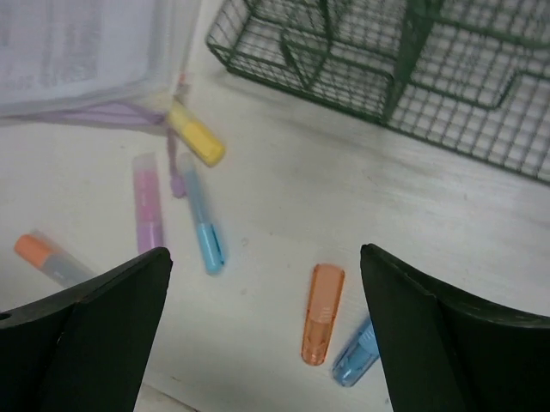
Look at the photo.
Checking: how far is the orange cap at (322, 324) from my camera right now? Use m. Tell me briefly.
The distance from the camera to the orange cap at (322, 324) is 0.281 meters.
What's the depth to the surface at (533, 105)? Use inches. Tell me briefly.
In camera coordinates, the surface at (533, 105) has a depth of 10.9 inches.
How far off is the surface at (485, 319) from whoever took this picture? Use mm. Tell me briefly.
The surface at (485, 319) has a depth from the camera of 67 millimeters.
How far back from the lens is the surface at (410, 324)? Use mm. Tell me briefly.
The distance between the lens and the surface at (410, 324) is 94 millimeters.
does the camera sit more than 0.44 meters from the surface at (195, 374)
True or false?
false
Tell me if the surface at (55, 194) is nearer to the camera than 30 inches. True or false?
true
